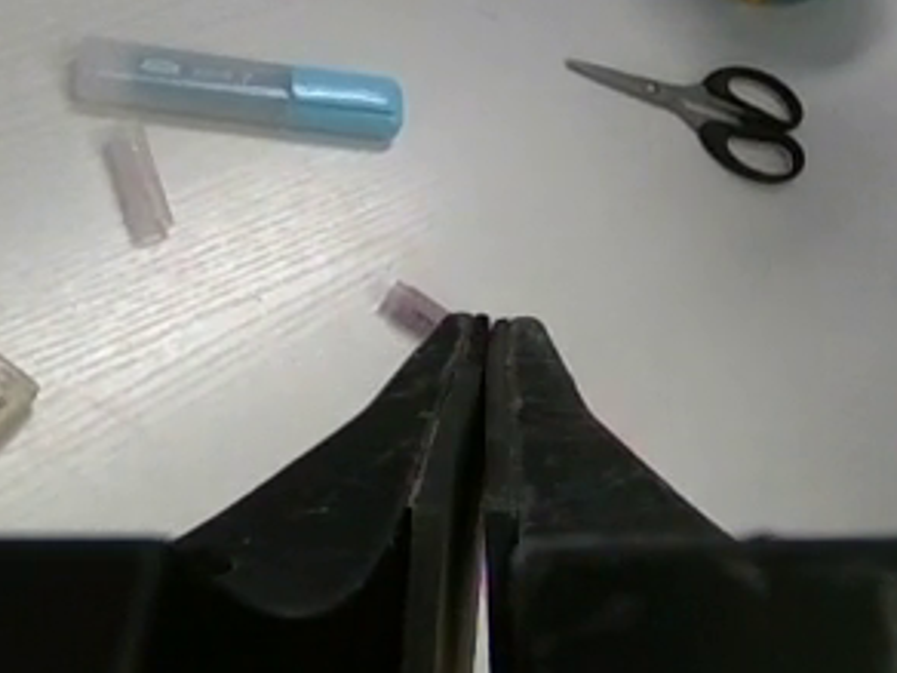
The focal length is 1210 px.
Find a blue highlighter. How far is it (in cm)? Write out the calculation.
Location: (118, 78)
Edge pixels: (71, 69), (400, 113)
Size in pixels = √((400 − 71)² + (113 − 69)²) = 332 px
Real size ≈ 11.6 cm
Distance = focal length × real size / size in pixels = 1210 × 11.6 / 332 = 42.3 cm
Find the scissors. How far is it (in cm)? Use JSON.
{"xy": [726, 118], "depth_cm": 53.8}
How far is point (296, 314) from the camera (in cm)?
41.2
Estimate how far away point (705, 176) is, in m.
0.520
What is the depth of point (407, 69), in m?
0.478
